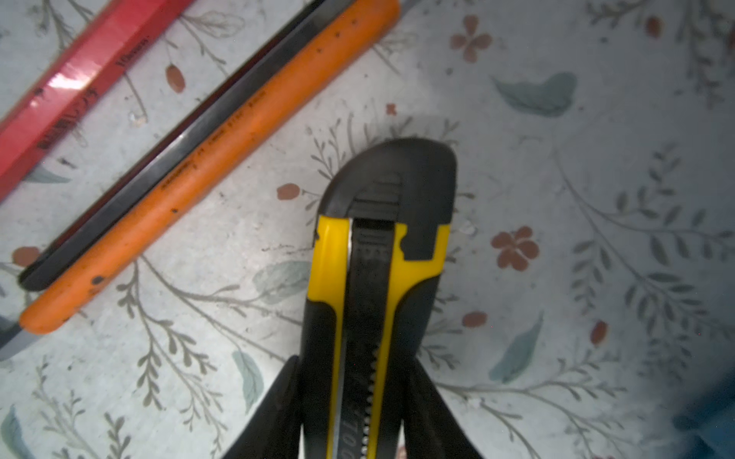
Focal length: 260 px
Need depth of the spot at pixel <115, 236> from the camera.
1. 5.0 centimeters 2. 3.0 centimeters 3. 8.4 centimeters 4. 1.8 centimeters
3
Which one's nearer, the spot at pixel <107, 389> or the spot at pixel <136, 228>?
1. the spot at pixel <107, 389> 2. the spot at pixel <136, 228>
2
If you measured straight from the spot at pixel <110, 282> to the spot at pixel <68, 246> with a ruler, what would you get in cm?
1.7 centimeters
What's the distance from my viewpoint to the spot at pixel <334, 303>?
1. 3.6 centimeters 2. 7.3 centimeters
2
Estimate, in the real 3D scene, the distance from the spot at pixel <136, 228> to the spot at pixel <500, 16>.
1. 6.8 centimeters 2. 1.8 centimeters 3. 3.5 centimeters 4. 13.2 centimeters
4
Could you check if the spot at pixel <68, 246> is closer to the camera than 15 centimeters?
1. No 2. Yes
2
